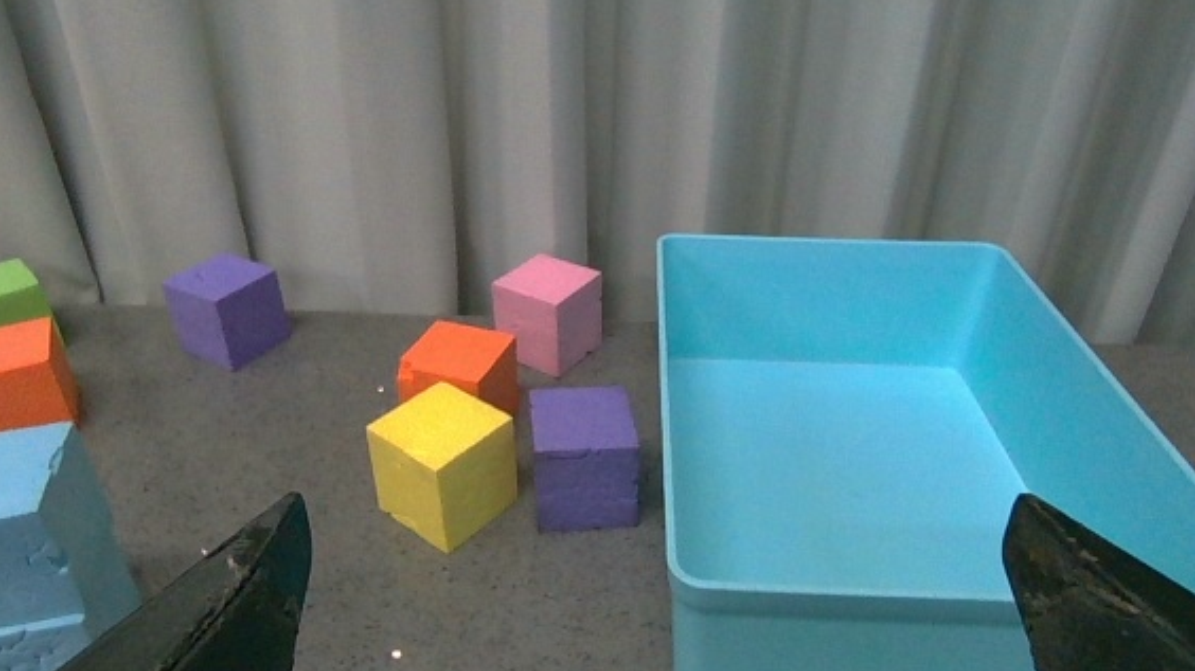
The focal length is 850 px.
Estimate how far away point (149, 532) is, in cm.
48.9
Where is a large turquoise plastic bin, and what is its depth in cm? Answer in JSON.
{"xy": [869, 392], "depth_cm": 60.1}
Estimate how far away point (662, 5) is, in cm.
61.4
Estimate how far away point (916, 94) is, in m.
0.607
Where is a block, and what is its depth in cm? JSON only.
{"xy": [446, 466], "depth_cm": 44.2}
